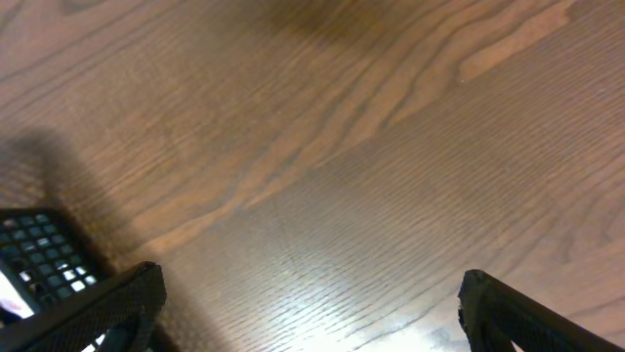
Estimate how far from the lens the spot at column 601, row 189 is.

26.9 cm

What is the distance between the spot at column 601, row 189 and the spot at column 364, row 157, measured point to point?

20.3 cm

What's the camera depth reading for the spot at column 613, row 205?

26.9 cm

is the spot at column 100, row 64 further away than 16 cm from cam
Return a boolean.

true

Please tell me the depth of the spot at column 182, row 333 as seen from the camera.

30.3 cm

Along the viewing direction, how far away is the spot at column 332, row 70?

28.2 cm

